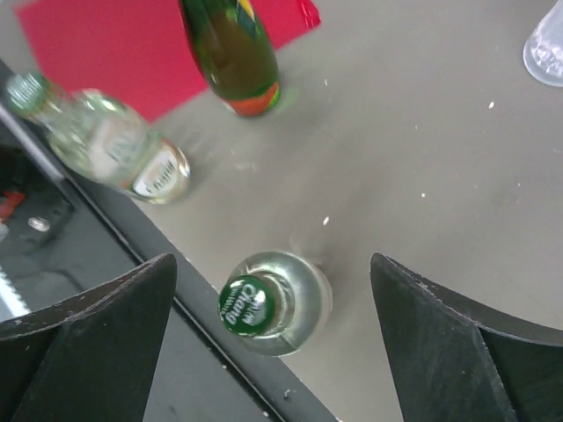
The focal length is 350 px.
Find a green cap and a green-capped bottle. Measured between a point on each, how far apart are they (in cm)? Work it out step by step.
Green cap: pixel (247, 302), depth ≈ 14.5 cm
Green-capped bottle: pixel (276, 296), depth ≈ 15.3 cm
Offset in the image plane ≈ 1.2 cm
Depth offset = 15.3 - 14.5 = 0.8 cm
Straight-line distance = √(offset in the image plane² + depth offset²) = √(1.2² + 0.8²) = 1.4 cm
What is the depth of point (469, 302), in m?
0.093
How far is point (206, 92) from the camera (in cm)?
37.1
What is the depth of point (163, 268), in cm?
13.2
